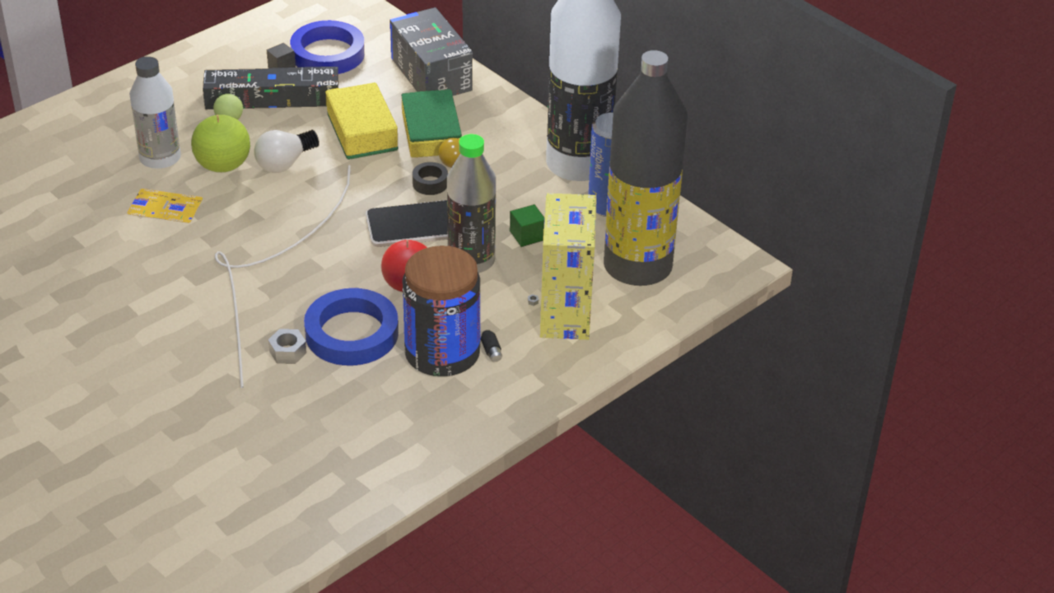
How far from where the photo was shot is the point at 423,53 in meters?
2.508

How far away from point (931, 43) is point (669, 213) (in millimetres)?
2351

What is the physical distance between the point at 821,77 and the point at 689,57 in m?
0.255

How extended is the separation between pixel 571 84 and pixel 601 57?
0.054 m

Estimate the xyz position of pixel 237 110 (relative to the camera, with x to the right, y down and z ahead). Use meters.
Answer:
(-0.395, -0.253, 2.469)

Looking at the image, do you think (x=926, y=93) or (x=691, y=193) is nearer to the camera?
(x=926, y=93)

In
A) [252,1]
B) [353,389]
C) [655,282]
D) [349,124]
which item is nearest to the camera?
[353,389]

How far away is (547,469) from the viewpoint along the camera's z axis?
3.286m

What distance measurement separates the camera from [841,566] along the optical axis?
115.60 inches

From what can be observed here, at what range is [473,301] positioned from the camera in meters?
2.068

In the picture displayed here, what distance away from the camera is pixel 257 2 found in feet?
14.487

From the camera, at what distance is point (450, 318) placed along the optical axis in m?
2.060

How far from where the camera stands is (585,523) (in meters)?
3.192

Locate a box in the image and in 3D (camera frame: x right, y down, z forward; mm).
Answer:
(567,266), at (47, -35, 2104)

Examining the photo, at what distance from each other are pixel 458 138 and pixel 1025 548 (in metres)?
1.380

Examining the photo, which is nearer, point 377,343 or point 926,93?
point 377,343

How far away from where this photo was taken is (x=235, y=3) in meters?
4.411

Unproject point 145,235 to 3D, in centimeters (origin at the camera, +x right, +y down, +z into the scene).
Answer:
(-48.6, -7.7, 230.8)
